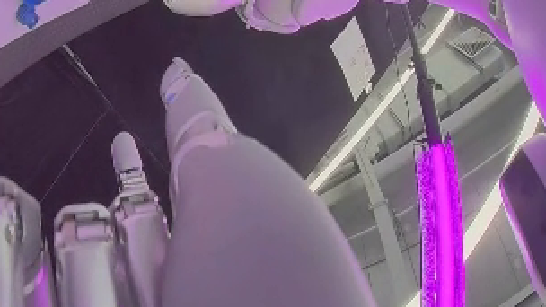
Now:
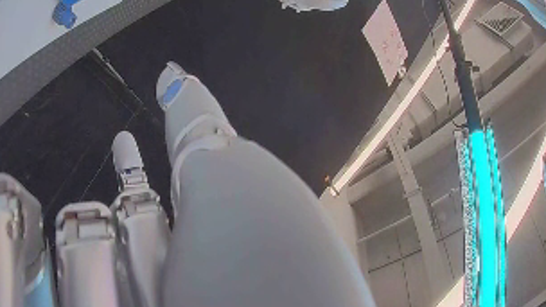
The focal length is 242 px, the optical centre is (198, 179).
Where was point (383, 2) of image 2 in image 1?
[353, 20]
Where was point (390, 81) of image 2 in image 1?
[356, 97]
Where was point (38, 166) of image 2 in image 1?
[3, 159]
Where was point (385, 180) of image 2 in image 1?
[351, 191]
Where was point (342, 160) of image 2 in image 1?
[308, 170]
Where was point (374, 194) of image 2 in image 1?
[340, 204]
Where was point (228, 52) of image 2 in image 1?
[197, 59]
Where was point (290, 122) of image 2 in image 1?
[255, 131]
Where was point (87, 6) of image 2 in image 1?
[50, 7]
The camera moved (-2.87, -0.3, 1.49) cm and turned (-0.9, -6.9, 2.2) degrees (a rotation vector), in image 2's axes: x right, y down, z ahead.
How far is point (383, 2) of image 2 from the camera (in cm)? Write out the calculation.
In image 1: (353, 20)
Lens distortion: too large to triangulate
Estimated depth ≈ 87.0 cm
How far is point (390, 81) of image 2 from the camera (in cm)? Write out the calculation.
In image 1: (356, 97)
Lens distortion: too large to triangulate
Estimated depth ≈ 97.9 cm
